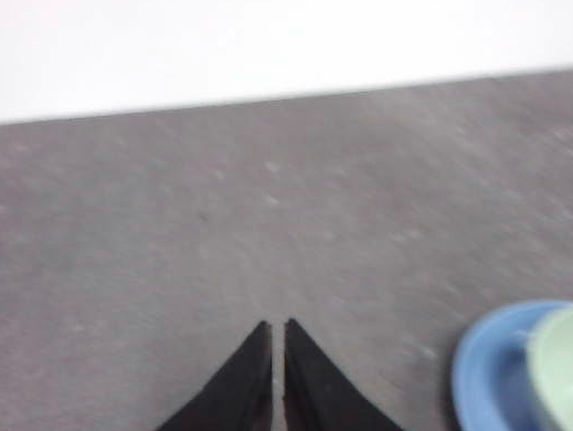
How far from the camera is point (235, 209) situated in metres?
0.532

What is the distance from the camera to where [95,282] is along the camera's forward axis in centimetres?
43.9

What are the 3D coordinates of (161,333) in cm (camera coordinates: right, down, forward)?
(-9.8, 9.3, 39.4)

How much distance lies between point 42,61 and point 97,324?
1.358ft

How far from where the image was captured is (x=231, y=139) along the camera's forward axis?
25.89 inches

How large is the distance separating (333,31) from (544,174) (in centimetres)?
34.6

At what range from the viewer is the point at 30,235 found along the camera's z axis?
491 mm

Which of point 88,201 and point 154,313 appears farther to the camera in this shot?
point 88,201

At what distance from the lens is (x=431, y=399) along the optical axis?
0.350m

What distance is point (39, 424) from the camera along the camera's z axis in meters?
0.330

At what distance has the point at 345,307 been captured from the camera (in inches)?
16.46

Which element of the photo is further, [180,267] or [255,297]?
[180,267]

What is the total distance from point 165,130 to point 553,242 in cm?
48.3

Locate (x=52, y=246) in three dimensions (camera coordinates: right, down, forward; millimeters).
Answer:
(-224, 30, 478)

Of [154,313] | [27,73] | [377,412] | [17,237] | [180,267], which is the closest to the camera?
[377,412]

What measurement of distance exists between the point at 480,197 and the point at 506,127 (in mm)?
190

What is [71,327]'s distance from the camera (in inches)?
15.63

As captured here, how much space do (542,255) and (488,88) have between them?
0.404 meters

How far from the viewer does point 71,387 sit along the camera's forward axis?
353 mm

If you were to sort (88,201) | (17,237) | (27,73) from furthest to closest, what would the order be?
(27,73), (88,201), (17,237)

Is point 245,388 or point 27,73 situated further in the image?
point 27,73

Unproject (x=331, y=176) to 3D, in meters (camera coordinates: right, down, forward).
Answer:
(0.053, -0.046, 0.588)

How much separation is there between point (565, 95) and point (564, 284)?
450 mm
